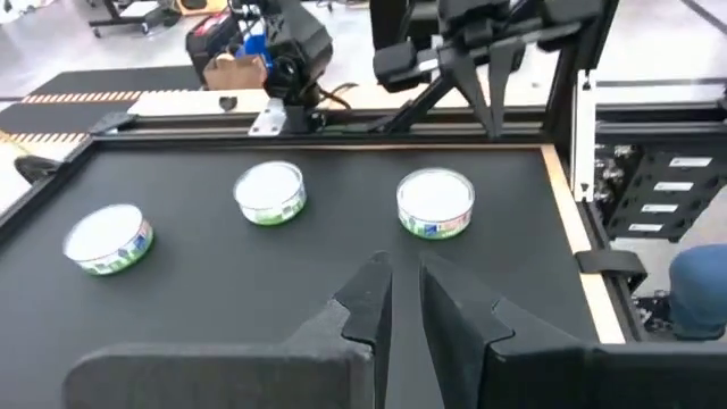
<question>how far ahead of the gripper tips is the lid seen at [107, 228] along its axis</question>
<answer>11.6 in</answer>
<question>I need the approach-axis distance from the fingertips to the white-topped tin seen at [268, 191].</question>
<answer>12.9 in</answer>
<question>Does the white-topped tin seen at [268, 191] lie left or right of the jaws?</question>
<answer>left</answer>
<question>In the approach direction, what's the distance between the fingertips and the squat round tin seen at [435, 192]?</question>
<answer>11.8 in</answer>
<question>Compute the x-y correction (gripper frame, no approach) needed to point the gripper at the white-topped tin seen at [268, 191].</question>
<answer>5.1 in to the left, then 3.0 in down</answer>
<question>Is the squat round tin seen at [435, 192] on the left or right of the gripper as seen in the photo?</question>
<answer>right</answer>
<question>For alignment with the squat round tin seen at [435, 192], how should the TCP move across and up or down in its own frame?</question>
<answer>2.6 in to the right, then 2.7 in down</answer>
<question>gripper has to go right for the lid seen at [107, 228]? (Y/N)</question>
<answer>N</answer>
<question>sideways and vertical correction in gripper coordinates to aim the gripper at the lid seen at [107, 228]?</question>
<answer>12.4 in to the left, then 4.4 in down</answer>
